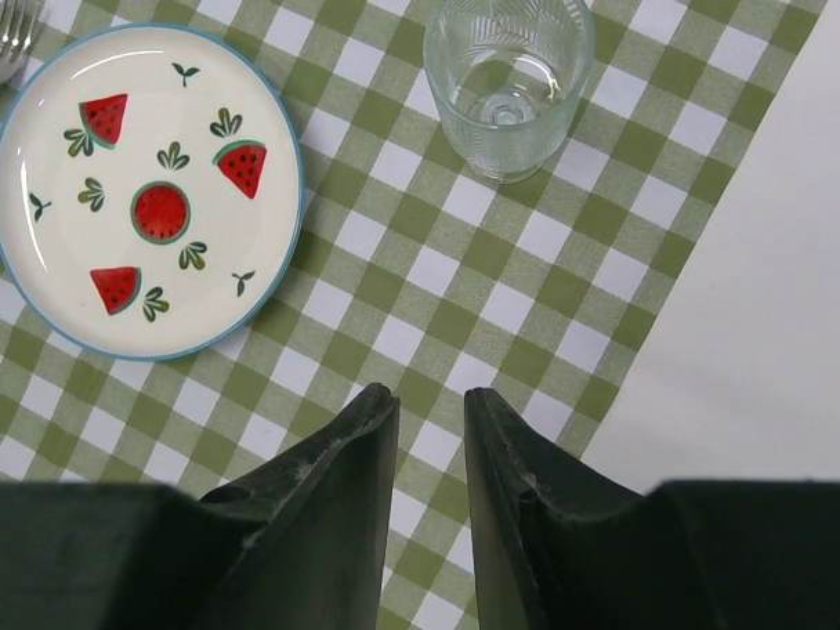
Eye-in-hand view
Query: How far to the left or right of where the gripper is pointing is the fork? [millimeters] Answer in JSON. Use signs: + is right.
Result: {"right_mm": -273}
Query: From this vantage point, how far off is the fork? [millimeters] Answer in JSON.
Result: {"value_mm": 355}
